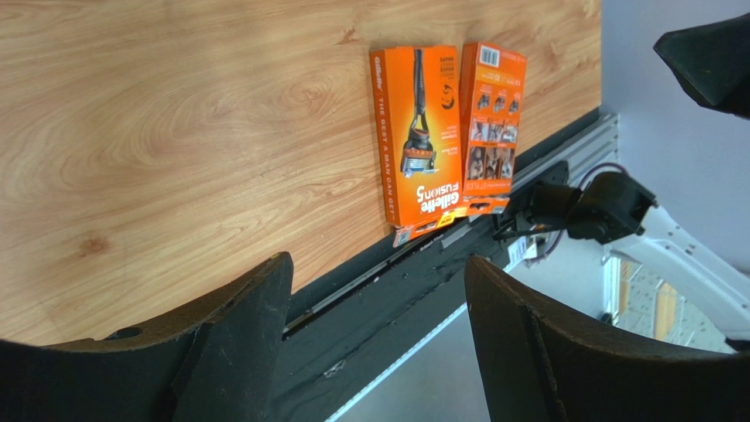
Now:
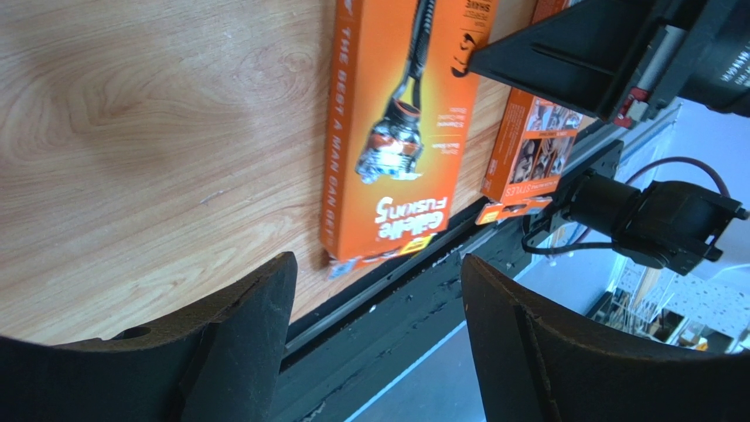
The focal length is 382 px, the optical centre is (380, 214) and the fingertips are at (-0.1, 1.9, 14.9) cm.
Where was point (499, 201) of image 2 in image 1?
[464, 195]
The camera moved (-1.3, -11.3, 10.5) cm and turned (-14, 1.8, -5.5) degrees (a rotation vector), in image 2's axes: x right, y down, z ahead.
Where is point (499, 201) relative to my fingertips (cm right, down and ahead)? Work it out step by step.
Same point in image 1: (464, 195)
Lens distortion: small
Corrected for the turn = (464, 195) rotated by (14, -1.8, 5.5) degrees = (461, 107)
Shift in y = 107 − 201 = -94 px
Pixels from centre = 107 − 214 = -107 px
Depth = (focal length × move down − pixels from centre × move ahead) / shift = (382 × (-11.3) − (-107) × 10.5) / (-94) = (-4316.6 − (-1123.5)) / (-94) = -3193.1 / (-94) = 34.0 cm
Right of the camera = (x − centre x) × depth / focal length = (499 − 380) × 34.0 / 382 = 10.6 cm
Down from the camera = (y − centre y) × depth / focal length = (201 − 214) × 34.0 / 382 = -1.2 cm
Offset = (right, down, depth) − fingertips = (10.6, -1.2, 34.0) − (-0.1, 1.9, 14.9) = (10.7, -3.1, 19.1) cm
Between the fingers? no
